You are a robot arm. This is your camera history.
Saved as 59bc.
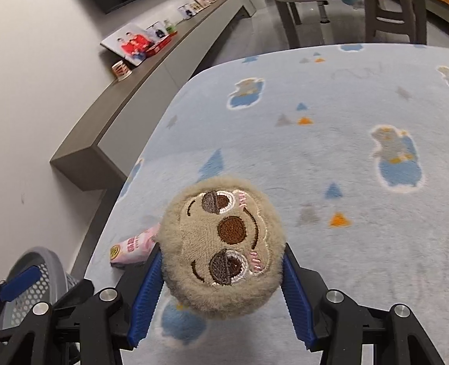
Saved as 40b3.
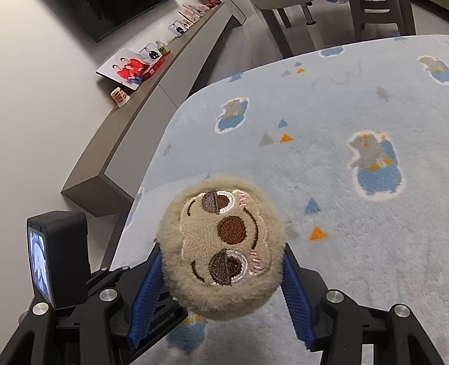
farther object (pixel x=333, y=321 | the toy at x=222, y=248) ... The toy at x=222, y=248
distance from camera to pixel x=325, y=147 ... 24.7 cm
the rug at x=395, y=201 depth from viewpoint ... 17.2 cm
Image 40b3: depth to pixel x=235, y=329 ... 17.7 cm
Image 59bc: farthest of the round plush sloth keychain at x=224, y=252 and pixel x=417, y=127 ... Pixel x=417, y=127
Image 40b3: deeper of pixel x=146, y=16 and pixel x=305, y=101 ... Pixel x=146, y=16
